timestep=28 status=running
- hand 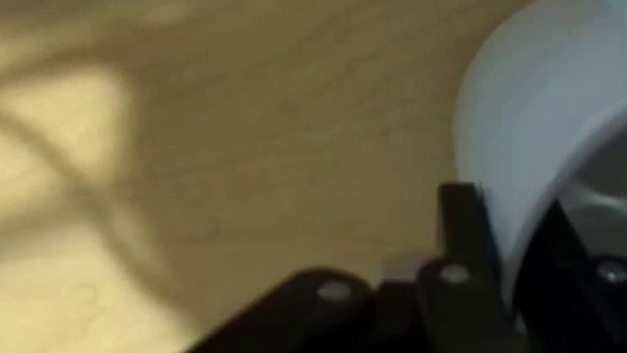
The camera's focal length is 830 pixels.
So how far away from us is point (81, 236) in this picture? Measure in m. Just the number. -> 0.289
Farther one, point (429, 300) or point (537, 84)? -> point (537, 84)
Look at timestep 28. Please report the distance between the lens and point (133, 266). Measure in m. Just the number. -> 0.292
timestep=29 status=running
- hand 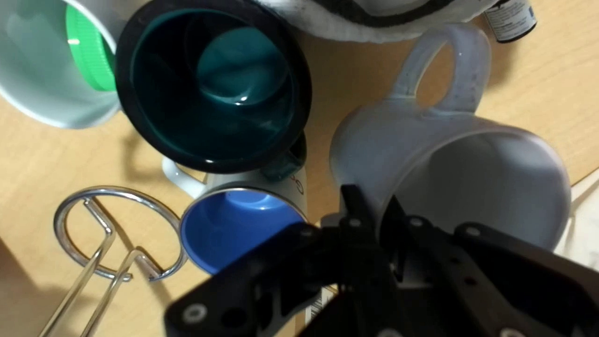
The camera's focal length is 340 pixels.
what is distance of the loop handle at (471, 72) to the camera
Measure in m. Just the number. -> 0.143
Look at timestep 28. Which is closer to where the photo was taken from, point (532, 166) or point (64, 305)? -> point (532, 166)
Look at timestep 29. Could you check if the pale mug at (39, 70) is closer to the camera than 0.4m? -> yes
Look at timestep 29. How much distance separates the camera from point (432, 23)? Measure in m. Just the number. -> 0.198
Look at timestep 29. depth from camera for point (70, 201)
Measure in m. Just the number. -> 0.326
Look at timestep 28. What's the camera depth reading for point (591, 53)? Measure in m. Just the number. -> 0.150
